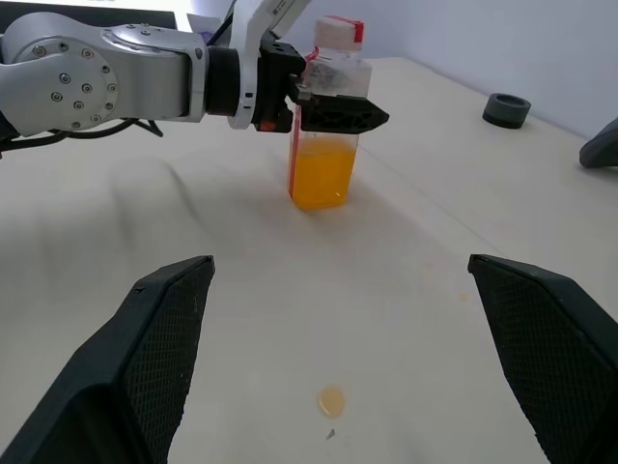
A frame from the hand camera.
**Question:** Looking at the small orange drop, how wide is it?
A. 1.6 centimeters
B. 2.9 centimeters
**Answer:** A

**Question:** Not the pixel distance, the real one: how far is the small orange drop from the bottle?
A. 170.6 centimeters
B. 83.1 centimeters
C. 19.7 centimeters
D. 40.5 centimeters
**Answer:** C

